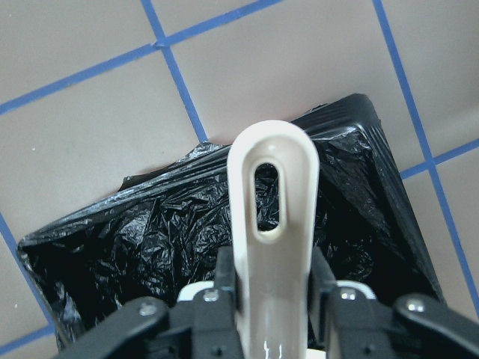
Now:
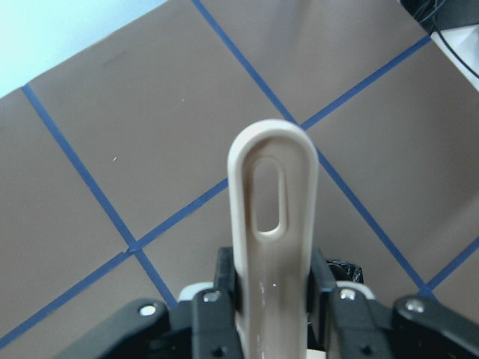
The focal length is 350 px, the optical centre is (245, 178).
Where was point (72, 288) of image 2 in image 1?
[95, 67]
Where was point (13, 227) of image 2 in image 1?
out of view
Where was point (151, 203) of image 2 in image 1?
[188, 0]
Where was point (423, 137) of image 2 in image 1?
out of view
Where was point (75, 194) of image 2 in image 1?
out of view
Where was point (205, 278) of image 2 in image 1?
[226, 93]
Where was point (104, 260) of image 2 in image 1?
[130, 47]
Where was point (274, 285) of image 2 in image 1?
moved
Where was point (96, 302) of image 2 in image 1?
[117, 87]
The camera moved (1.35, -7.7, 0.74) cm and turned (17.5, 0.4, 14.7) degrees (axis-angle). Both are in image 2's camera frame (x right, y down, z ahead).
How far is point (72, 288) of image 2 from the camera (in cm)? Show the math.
Match in image 1: (95, 67)
Lens distortion: small
Corrected for the turn = (95, 67) rotated by (-17.5, -0.4, -14.7) degrees = (88, 216)
Parallax in y = 216 - 288 = -72 px
Pixels from centre = 216 - 178 = 38 px
Depth = (focal length * move down - pixels from centre * move ahead) / parallax = (350 * (-7.7) - 38 * 0.74) / (-72) = (-2695 - 28.12) / (-72) = -2723.12 / (-72) = 37.8 cm
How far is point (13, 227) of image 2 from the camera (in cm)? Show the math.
Match in image 1: out of view, so can't triangulate
Depth by eye ≈ 38.5 cm
